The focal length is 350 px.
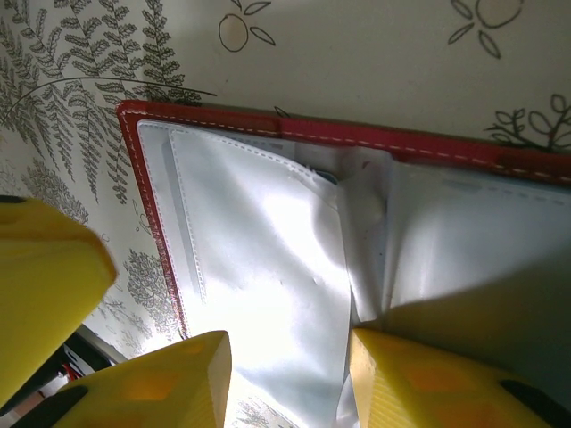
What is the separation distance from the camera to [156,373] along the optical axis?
0.230 feet

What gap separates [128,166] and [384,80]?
10.1cm

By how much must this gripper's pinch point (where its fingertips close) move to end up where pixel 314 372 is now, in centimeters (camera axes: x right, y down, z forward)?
(0.7, 1.4, 1.6)

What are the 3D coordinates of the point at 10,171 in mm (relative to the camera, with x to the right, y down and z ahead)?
(-170, -26, 211)

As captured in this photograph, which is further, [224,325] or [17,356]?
[224,325]

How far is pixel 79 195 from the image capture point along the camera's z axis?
166 mm

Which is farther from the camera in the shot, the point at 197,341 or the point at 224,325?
the point at 224,325

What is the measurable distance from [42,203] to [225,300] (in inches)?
2.54

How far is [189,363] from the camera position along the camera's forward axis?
0.072 meters

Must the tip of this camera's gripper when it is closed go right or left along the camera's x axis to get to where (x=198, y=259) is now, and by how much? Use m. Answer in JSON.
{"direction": "left", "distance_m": 0.032}

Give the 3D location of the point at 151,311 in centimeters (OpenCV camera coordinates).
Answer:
(-7.1, 5.1, 17.9)

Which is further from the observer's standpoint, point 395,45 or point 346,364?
point 346,364

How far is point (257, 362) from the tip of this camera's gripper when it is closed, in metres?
0.042

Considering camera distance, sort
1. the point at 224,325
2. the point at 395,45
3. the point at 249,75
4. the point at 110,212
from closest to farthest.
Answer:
the point at 395,45 → the point at 249,75 → the point at 224,325 → the point at 110,212

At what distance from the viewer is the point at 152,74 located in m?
0.099

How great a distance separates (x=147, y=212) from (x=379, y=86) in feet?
0.334

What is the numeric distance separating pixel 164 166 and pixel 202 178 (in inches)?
0.66

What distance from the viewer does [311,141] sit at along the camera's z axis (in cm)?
7.5

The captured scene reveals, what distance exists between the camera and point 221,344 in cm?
8.1

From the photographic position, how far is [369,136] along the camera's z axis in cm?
6.8

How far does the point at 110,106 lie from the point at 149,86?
0.085 feet

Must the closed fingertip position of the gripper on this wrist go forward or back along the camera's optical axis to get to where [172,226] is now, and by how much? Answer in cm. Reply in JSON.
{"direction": "forward", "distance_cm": 2.9}

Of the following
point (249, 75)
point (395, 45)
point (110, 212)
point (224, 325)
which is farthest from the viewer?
point (110, 212)

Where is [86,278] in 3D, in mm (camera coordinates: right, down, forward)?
(-49, 16, 84)

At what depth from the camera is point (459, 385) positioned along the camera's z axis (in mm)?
63

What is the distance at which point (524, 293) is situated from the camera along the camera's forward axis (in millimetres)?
63
